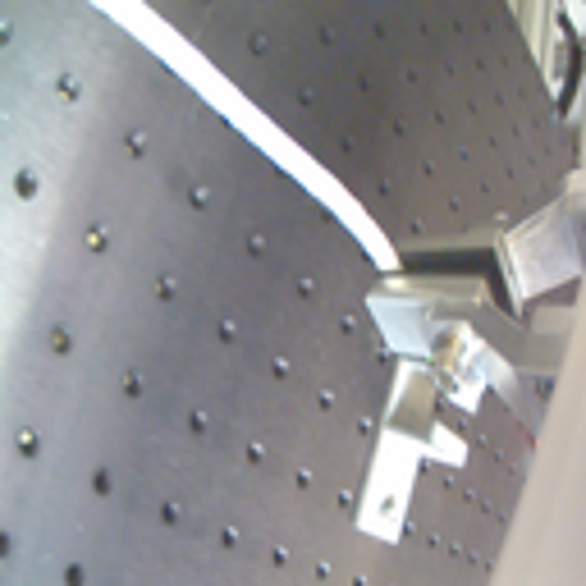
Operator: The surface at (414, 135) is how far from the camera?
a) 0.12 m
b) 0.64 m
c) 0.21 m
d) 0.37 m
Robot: c) 0.21 m
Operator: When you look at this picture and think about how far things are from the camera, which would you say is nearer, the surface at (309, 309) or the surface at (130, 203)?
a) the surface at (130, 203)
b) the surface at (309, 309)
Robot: a) the surface at (130, 203)
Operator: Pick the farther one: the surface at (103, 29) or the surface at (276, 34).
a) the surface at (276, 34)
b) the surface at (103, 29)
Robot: a) the surface at (276, 34)
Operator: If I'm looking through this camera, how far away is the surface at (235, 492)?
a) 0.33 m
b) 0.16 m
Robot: b) 0.16 m
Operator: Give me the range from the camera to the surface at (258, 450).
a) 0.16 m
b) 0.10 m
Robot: a) 0.16 m
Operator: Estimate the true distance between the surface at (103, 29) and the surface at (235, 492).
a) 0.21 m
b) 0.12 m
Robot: b) 0.12 m
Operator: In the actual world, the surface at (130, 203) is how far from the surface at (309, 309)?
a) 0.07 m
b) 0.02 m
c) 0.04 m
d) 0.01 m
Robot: a) 0.07 m
